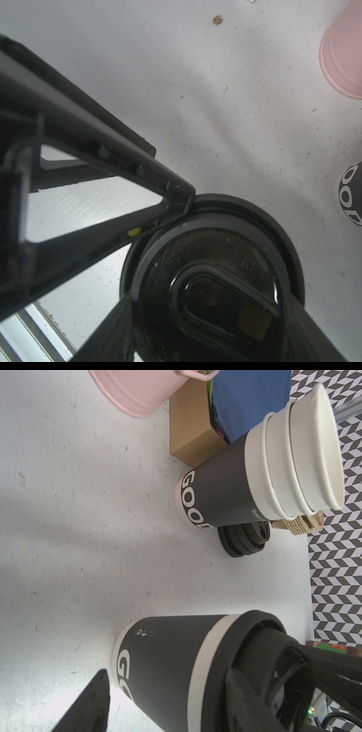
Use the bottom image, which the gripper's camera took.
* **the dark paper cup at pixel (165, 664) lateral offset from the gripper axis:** 0.4 centimetres right.
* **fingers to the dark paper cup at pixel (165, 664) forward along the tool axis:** 2.4 centimetres.
